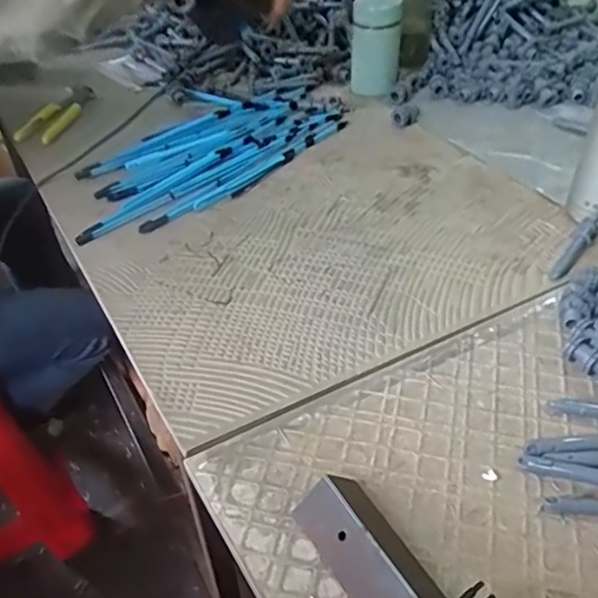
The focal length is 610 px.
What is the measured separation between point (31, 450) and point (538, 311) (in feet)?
2.953

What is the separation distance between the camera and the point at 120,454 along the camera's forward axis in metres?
1.303

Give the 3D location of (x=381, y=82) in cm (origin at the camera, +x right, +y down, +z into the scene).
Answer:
(11.2, -29.2, 87.2)

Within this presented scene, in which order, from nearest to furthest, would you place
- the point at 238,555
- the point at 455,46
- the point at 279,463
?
the point at 238,555
the point at 279,463
the point at 455,46

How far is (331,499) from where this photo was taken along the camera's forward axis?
0.370 meters

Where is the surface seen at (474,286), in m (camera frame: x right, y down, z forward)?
(0.160, -0.010, 0.564)

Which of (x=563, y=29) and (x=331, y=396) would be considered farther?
(x=563, y=29)

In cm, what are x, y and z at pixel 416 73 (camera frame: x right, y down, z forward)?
(16.3, -31.1, 89.1)

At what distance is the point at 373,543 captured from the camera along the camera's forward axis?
341 millimetres

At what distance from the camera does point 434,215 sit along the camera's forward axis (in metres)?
0.653

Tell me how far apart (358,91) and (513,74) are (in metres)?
0.205

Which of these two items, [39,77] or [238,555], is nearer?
[238,555]

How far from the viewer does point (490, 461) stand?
1.351 ft

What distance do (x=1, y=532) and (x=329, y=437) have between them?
0.851 metres

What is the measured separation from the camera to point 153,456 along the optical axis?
3.824ft

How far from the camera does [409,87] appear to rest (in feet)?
2.856

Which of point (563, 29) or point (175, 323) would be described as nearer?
point (175, 323)

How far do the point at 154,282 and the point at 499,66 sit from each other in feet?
1.902

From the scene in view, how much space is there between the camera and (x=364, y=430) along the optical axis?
0.437m

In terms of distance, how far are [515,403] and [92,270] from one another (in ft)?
1.327

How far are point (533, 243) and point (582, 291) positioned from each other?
0.093 metres

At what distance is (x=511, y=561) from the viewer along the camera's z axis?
0.356m

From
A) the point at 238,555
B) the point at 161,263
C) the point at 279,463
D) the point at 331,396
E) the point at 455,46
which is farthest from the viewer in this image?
the point at 455,46
